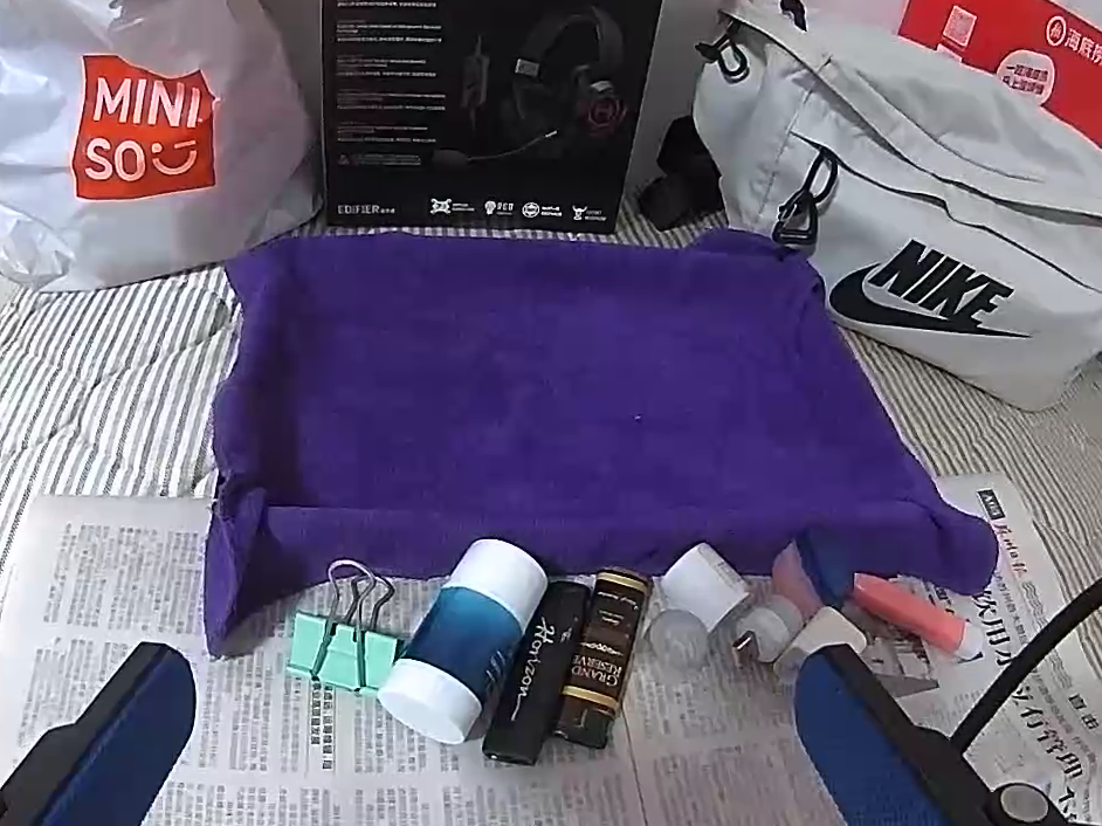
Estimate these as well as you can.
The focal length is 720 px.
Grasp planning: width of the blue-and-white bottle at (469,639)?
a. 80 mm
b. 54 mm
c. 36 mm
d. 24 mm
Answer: c
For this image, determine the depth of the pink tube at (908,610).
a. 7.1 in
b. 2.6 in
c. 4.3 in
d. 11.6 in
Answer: d
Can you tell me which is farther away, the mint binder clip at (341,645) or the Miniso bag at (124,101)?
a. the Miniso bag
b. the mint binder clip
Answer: a
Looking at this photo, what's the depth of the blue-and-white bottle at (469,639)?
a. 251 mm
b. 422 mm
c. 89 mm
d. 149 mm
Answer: a
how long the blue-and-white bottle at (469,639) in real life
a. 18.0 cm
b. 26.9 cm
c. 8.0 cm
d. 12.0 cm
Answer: c
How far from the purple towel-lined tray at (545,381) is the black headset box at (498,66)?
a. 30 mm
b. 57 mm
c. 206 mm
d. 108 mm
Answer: c
